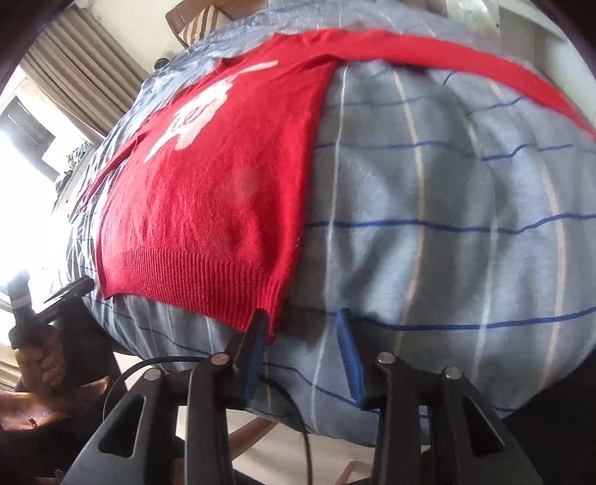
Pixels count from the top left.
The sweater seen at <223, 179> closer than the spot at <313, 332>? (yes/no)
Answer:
no
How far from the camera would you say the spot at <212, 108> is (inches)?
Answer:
The camera is 8.5 in from the spot at <212, 108>.
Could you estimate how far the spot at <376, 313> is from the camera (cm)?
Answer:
The depth is 10.8 cm.
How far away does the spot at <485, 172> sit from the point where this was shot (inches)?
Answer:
3.9 in, roughly.
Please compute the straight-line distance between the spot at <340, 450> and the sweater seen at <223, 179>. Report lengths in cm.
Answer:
It's about 83.4 cm.
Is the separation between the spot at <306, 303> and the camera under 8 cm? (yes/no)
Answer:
no
